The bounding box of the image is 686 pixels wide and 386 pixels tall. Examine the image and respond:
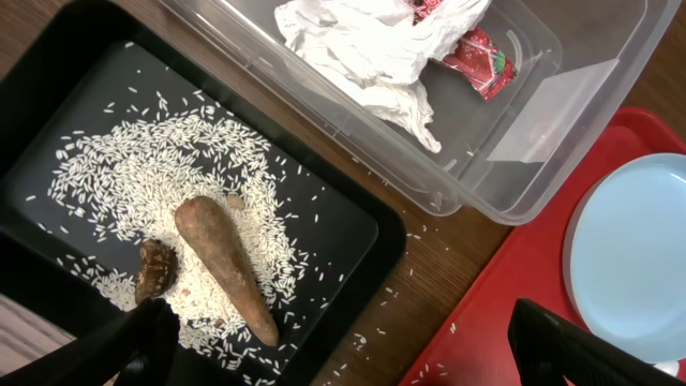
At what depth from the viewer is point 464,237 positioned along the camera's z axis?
11.72 inches

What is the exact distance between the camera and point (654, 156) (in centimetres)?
30.3

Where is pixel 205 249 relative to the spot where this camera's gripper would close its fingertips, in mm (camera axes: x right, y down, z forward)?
(-92, 3, 138)

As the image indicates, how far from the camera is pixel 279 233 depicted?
0.890 ft

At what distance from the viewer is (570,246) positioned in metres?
0.30

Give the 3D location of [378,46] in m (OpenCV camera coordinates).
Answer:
(0.025, -0.106, 0.250)

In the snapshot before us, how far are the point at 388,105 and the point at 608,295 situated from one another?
26.7cm

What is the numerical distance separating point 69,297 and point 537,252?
37.0 centimetres

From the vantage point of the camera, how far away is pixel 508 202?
202 millimetres

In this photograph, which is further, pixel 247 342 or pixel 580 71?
pixel 247 342

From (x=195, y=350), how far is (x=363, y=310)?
0.13 meters

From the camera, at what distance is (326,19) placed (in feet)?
0.84

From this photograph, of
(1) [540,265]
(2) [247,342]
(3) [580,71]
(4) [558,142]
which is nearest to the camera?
(4) [558,142]

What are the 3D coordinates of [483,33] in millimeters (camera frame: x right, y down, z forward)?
(109, -125, 269)

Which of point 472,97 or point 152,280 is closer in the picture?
point 152,280

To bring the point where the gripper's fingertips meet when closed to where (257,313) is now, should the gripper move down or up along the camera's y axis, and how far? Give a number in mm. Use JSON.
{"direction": "down", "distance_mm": 53}

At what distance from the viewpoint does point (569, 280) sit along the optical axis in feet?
1.00

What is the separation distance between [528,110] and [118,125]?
0.30 meters

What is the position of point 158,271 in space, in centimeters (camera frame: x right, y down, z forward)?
(-12.8, 5.4, 23.9)

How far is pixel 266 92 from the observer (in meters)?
0.27

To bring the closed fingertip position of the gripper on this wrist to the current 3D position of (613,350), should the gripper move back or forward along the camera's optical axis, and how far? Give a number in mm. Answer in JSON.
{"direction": "back", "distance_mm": 30}

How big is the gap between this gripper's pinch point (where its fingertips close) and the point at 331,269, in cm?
18.6

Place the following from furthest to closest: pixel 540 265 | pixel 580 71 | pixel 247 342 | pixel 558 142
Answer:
pixel 540 265, pixel 247 342, pixel 580 71, pixel 558 142

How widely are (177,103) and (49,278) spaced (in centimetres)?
15.2

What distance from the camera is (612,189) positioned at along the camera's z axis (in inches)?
12.29

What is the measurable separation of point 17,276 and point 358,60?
0.28 meters

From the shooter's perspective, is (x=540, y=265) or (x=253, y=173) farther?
(x=540, y=265)
